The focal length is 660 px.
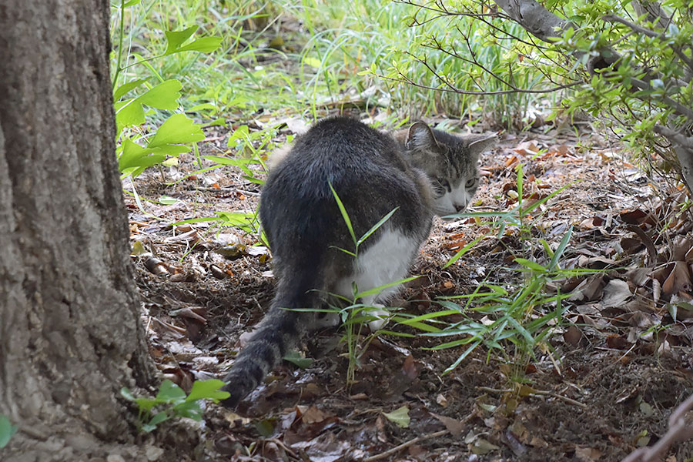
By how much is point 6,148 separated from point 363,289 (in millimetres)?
1428

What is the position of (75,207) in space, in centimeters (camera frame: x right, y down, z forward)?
(-61, -5, 147)

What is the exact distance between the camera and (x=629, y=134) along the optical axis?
1995mm

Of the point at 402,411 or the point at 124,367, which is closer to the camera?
the point at 124,367

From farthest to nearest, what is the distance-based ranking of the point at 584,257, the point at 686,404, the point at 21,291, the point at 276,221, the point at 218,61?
the point at 218,61
the point at 584,257
the point at 276,221
the point at 21,291
the point at 686,404

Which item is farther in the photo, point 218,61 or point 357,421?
point 218,61

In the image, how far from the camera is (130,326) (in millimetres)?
1644

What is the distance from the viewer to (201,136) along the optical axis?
2371 mm

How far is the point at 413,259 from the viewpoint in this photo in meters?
2.72

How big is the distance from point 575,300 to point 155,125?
3261 mm

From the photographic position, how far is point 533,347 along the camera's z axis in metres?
2.20

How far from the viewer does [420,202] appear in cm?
269

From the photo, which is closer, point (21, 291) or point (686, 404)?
point (686, 404)

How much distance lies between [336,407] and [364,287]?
0.54 metres

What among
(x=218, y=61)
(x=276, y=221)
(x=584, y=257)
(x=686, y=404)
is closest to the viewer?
(x=686, y=404)

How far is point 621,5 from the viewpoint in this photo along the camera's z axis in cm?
238

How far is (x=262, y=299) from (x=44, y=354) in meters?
1.33

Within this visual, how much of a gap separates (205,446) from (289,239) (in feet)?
2.62

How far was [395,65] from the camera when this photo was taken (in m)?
2.88

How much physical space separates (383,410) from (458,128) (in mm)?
3486

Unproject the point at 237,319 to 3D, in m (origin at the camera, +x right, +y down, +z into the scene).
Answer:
(-0.44, 0.35, 2.62)

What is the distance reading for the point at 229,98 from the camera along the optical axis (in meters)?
5.39

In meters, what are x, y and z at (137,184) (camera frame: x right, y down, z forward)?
(-1.25, -0.28, 3.94)
